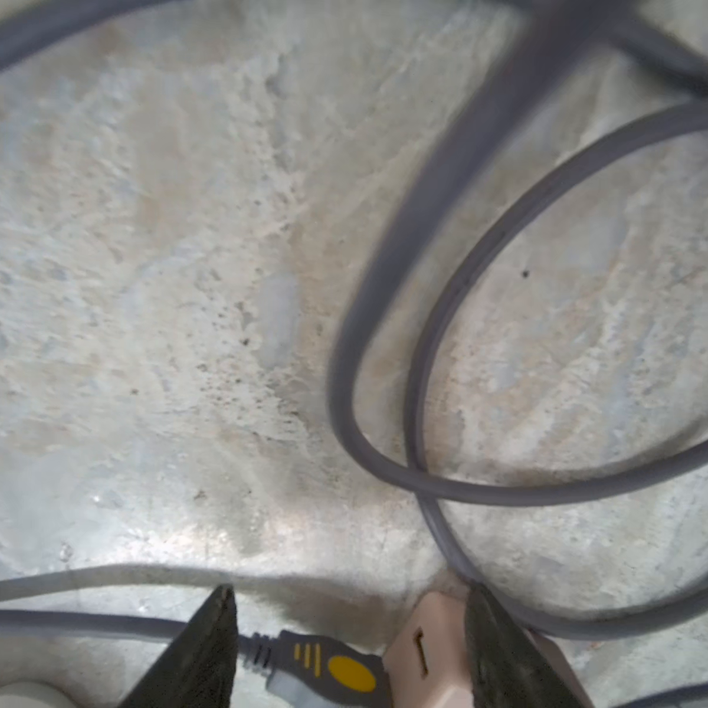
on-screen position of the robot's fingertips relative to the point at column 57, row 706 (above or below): Above.
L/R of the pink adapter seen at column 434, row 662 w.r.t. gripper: Right.
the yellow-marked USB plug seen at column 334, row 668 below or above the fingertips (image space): Below.
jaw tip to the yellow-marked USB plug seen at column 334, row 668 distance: 0.020 meters.
